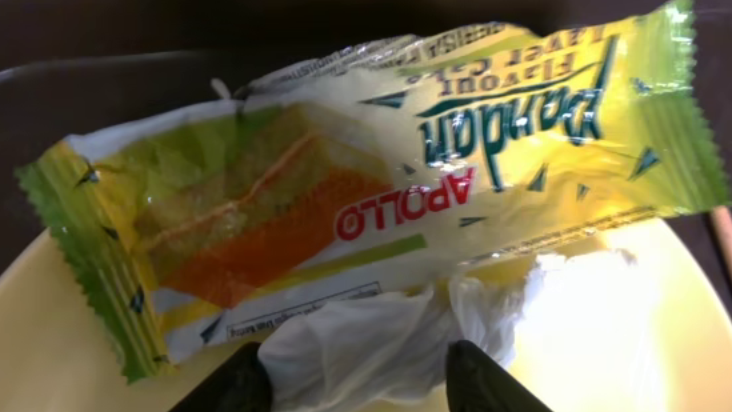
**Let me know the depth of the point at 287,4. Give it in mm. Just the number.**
117

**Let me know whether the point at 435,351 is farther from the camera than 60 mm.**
yes

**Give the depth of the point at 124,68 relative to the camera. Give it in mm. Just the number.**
106

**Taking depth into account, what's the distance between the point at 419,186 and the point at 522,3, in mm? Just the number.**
80

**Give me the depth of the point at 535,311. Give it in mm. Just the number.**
110

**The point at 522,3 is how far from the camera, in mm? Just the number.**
131

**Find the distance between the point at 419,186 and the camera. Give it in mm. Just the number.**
88

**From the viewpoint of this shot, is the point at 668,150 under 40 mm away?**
no

